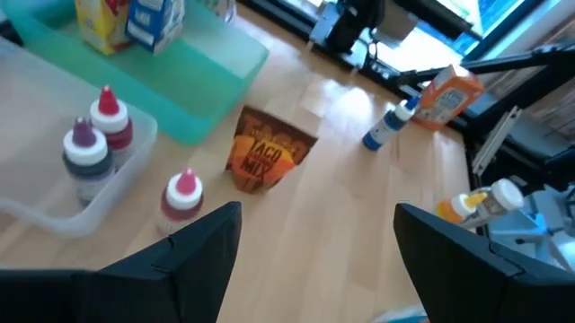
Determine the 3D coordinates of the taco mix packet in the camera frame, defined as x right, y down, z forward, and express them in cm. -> (-1.8, -1.9, 30.6)
